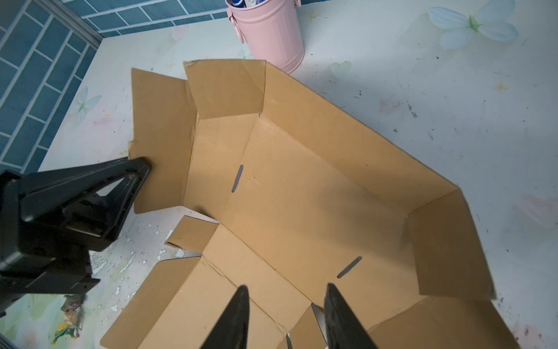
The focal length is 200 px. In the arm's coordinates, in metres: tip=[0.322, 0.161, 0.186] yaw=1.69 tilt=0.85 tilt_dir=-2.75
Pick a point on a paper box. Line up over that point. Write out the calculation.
Paper box: at (301, 196)
Where the gripper would land: (318, 274)
Gap right in the image ≈ -0.006 m
Gap up in the image ≈ 0.069 m
Image right, in the arm's axes = (cos(yaw), sin(yaw)) = (cos(1.69), sin(1.69)) = (-0.119, 0.993)
Image up, in the arm's axes = (-sin(yaw), cos(yaw)) = (-0.993, -0.119)
Move = gap right × image right + gap up × image up = -0.006 × (-0.119, 0.993) + 0.069 × (-0.993, -0.119) = (-0.068, -0.014) m
Target = tip + move = (0.322, 0.161) + (-0.068, -0.014) = (0.254, 0.147) m
Length of the move = √((-0.068)² + (-0.014)²) = 0.069 m
Already lined up (within 0.02 m)? 0.069 ≥ 0.02, so no
